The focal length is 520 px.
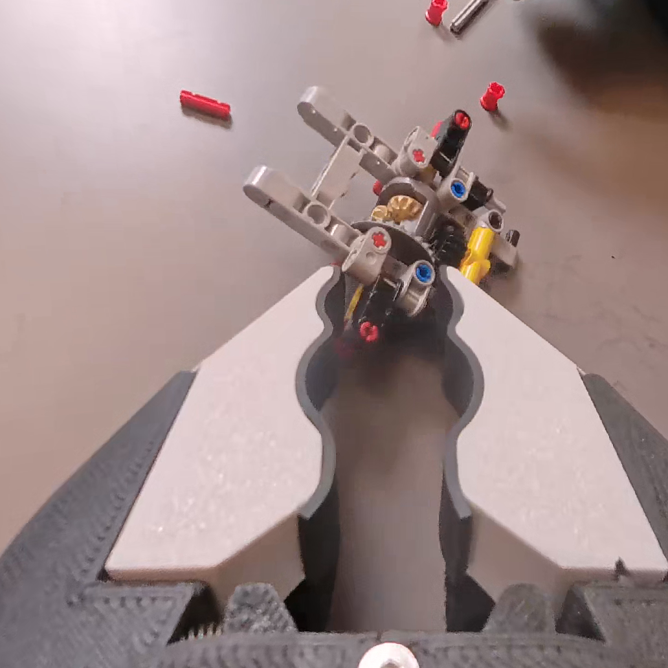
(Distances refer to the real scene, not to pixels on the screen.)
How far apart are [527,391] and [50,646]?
7.3cm

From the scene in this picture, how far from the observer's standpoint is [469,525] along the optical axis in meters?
0.07

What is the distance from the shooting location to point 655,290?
7.59 inches

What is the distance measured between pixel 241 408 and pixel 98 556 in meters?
0.03

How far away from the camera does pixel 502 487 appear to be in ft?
0.24

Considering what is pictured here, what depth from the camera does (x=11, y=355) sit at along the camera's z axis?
0.14m

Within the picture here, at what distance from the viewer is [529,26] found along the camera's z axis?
0.737ft

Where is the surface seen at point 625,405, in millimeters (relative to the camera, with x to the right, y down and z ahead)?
(50, 12, 83)

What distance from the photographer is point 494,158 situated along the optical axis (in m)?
0.20

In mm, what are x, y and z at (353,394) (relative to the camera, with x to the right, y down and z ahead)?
(7, 18, 156)

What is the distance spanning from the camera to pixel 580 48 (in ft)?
0.75

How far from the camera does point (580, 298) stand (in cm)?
18.4

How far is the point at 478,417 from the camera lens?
8.3 centimetres

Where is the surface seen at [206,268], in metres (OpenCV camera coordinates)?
(-0.036, -0.019, 0.159)
